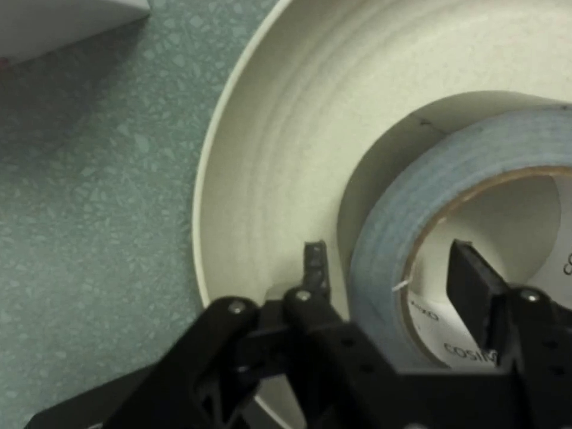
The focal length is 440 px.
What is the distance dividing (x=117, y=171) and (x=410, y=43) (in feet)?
0.435

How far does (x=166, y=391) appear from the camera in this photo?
0.293ft

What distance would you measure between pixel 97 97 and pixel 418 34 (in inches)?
5.13

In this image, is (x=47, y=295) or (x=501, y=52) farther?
(x=47, y=295)

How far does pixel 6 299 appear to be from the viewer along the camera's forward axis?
21.7cm

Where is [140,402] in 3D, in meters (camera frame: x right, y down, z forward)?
(-0.028, 0.037, 0.087)

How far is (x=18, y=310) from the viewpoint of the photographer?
0.720ft

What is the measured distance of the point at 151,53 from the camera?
0.176m

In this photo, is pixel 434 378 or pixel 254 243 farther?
pixel 254 243

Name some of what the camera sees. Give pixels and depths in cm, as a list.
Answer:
- plate (255,179): 17.8 cm

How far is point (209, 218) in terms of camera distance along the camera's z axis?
167 millimetres

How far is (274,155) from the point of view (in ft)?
0.586

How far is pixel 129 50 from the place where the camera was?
176mm

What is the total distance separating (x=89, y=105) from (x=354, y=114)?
0.109m

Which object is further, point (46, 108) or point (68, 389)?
point (68, 389)

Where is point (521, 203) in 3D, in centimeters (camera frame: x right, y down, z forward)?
(10.0, -0.5, 18.2)

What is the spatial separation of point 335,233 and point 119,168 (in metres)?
0.099

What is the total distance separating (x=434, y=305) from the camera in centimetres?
19.5
